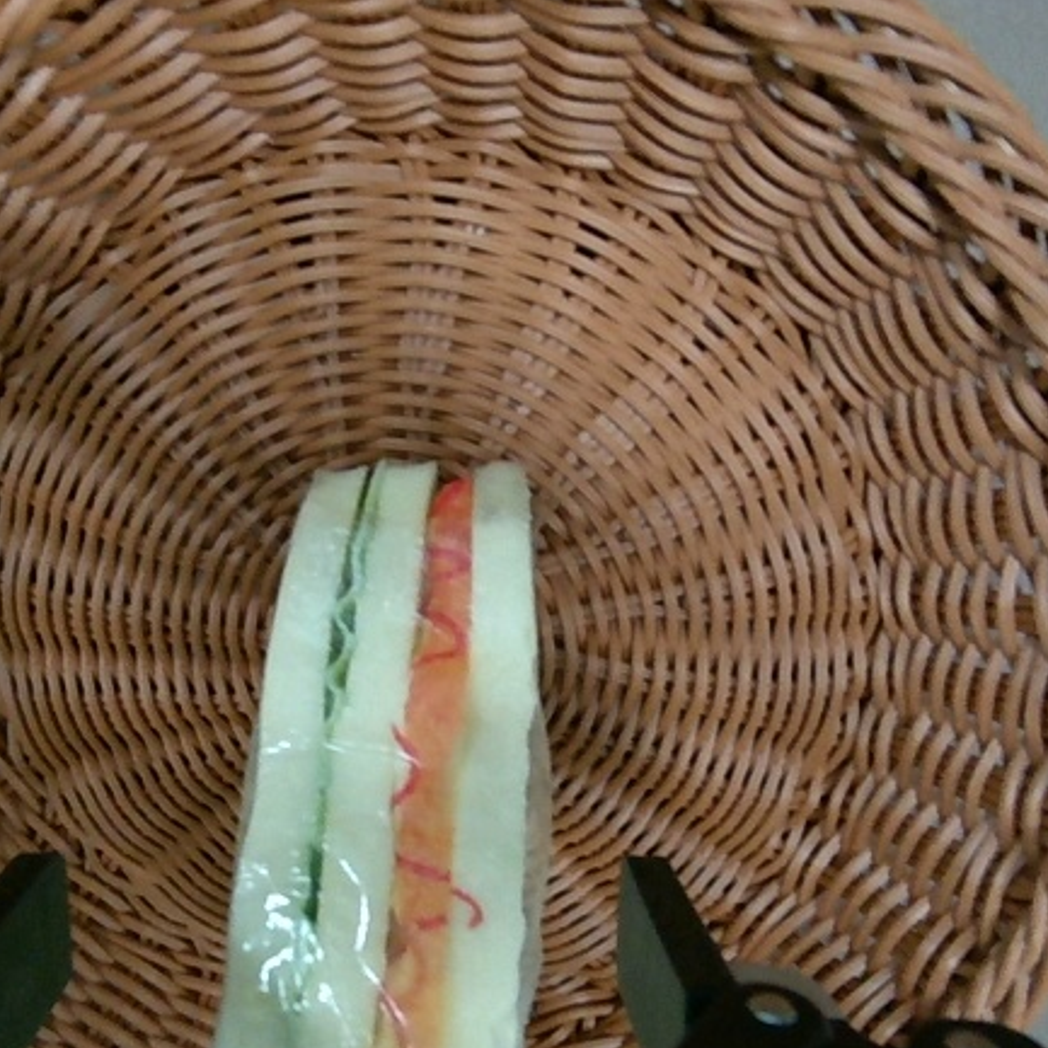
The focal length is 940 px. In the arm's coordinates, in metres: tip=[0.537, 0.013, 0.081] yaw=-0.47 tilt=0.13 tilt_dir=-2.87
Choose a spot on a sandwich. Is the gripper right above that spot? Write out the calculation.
Sandwich: at (402, 799)
Where the gripper would land: (350, 869)
Gap right in the image ≈ 0.009 m
Gap up in the image ≈ 0.013 m
Image right, in the arm's axes = (cos(yaw), sin(yaw)) = (cos(-0.47), sin(-0.47)) = (0.892, -0.453)
Image up, in the arm's axes = (-sin(yaw), cos(yaw)) = (0.453, 0.892)
Move = gap right * image right + gap up * image up = 0.009 * (0.892, -0.453) + 0.013 * (0.453, 0.892) = (0.014, 0.008) m
Target = tip + move = (0.537, 0.013) + (0.014, 0.008) = (0.551, 0.021) m
Distance to move = sqrt(0.014^2 + 0.008^2) = 0.016 m
Lined up (within 0.02 m)? 0.016 < 0.02, so yes
